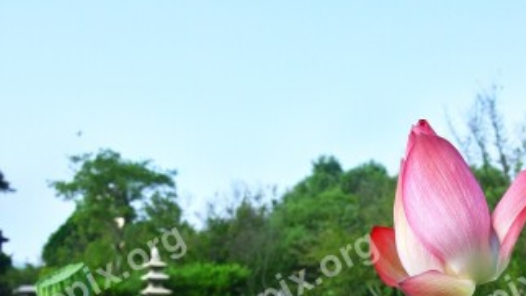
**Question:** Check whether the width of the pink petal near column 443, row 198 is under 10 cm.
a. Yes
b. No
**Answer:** a.

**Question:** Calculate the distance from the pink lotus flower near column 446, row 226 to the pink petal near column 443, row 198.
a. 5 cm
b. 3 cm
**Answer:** b.

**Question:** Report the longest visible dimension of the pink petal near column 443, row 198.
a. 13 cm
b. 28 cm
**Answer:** a.

